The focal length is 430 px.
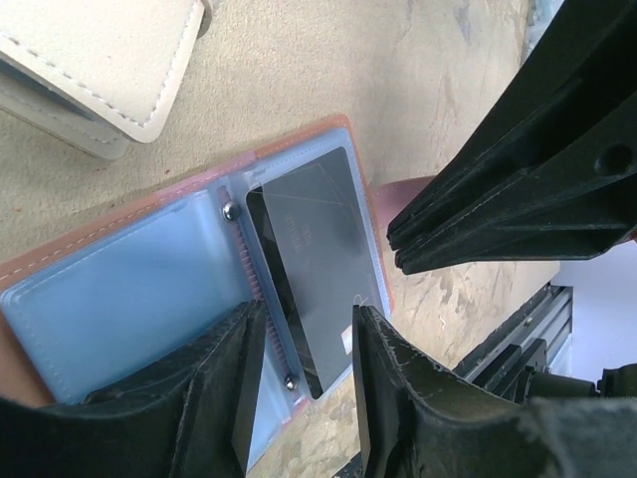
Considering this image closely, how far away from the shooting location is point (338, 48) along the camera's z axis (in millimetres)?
194

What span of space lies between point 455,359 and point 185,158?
0.26 metres

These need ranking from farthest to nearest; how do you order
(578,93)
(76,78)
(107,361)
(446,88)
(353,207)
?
(446,88), (353,207), (578,93), (107,361), (76,78)

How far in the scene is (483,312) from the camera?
14.05 inches

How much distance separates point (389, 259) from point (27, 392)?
0.568 feet

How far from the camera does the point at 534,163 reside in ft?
0.50

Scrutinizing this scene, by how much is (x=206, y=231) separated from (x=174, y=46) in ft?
0.17

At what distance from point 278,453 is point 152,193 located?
0.374 ft

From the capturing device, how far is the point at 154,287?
0.12 metres

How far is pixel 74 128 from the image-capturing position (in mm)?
107

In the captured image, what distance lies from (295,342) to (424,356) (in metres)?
0.07

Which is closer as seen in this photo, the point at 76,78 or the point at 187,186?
the point at 76,78

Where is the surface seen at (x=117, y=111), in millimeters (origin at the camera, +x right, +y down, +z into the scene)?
(-42, -26, 90)

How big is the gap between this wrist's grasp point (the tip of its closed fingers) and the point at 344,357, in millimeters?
40

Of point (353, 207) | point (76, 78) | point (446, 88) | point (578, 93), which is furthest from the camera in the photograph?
point (446, 88)

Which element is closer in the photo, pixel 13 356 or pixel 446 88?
pixel 13 356

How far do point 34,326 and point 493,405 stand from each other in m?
0.10

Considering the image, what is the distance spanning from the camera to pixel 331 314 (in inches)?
6.68

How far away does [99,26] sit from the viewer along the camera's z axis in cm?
8.6

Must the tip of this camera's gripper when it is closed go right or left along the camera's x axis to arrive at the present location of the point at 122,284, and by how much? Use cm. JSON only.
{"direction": "left", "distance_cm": 4.7}

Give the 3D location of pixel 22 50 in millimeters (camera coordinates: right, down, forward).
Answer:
(-51, -33, 75)

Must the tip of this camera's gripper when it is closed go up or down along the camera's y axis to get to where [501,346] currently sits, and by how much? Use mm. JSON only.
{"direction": "down", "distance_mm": 76}

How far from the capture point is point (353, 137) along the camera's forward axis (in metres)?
0.20

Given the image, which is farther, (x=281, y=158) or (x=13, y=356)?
(x=281, y=158)

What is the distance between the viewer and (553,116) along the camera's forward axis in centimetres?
13.8

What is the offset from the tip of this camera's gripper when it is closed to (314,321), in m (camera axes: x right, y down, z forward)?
(0.002, 0.006, 0.014)

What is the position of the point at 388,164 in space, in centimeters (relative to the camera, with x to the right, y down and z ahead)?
(3.8, -4.0, 23.0)
